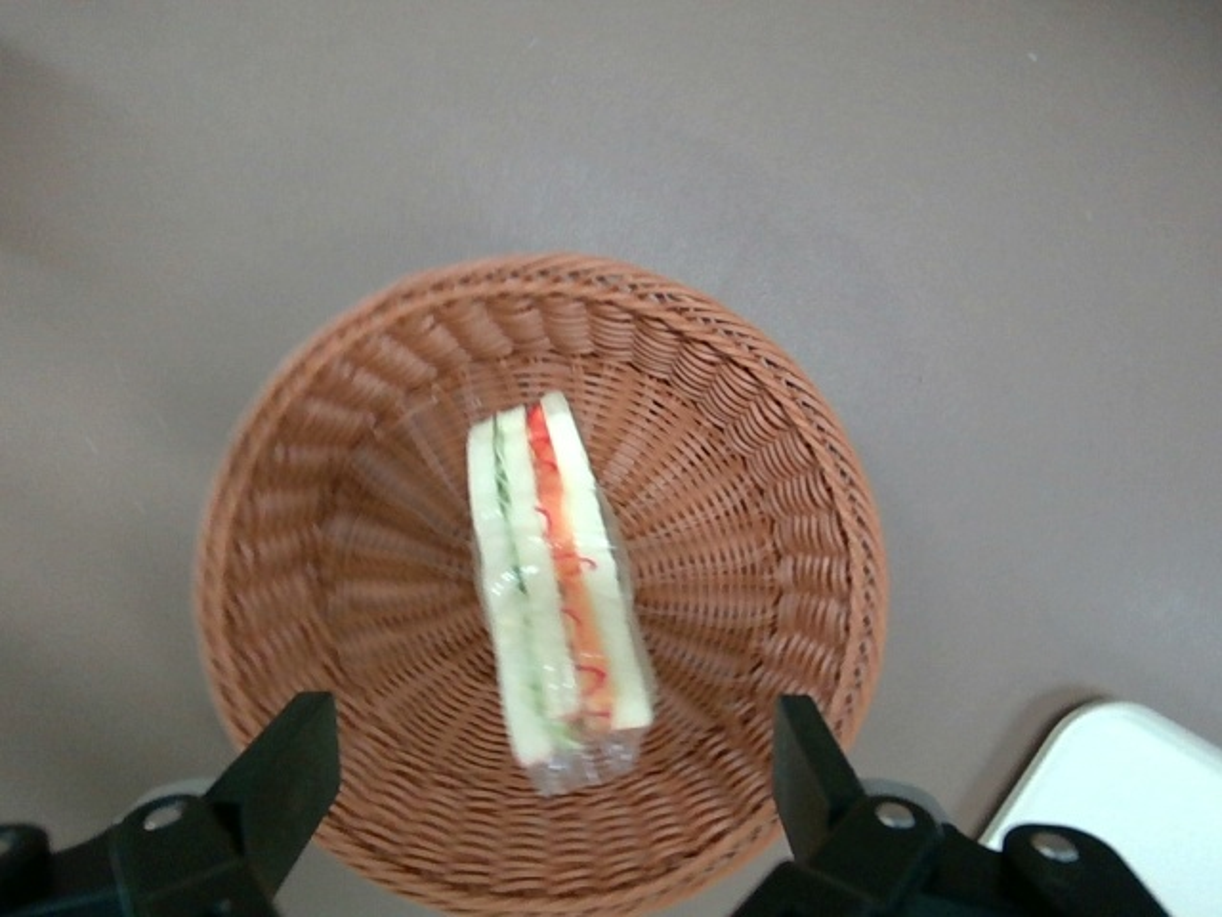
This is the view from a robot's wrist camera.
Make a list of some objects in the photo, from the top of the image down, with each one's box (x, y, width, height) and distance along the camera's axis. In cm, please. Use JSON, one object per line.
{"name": "brown wicker basket", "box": [197, 256, 689, 661], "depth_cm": 35.1}
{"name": "wrapped sandwich", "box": [468, 392, 185, 403], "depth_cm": 24.8}
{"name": "white plastic object", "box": [981, 701, 241, 216], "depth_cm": 38.2}

